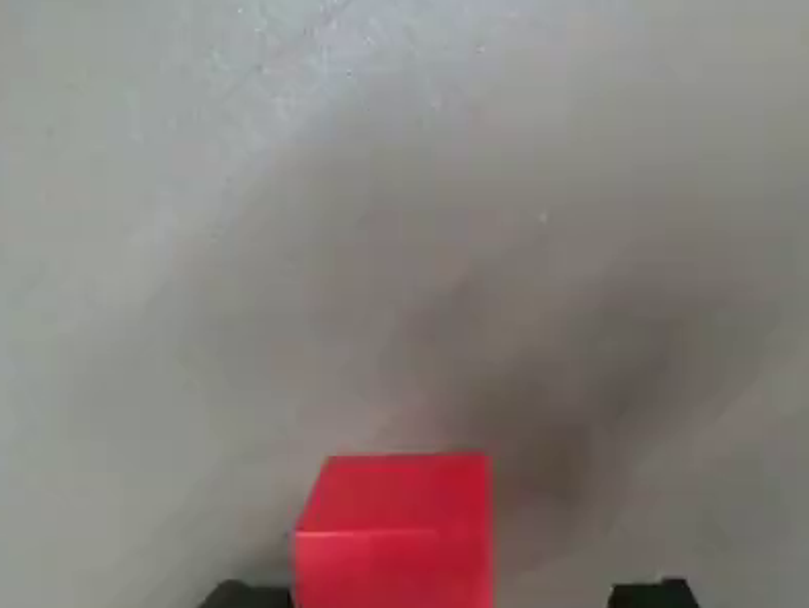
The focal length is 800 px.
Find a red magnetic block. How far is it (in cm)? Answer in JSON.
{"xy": [393, 535], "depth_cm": 13.8}
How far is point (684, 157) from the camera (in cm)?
15.7
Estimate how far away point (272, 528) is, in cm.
17.3
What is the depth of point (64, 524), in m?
0.17
